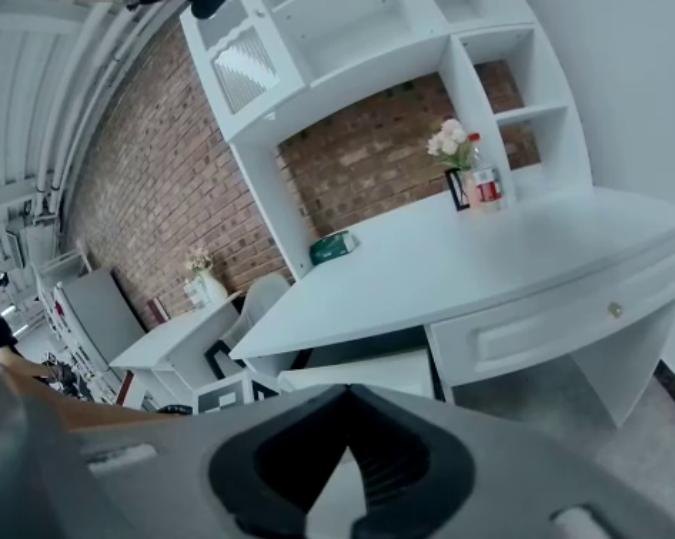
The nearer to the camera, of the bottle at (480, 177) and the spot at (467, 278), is the spot at (467, 278).
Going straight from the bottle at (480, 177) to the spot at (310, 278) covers 60 centimeters.
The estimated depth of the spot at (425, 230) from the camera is 65 centimeters.
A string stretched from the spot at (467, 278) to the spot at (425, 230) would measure 39 centimeters.
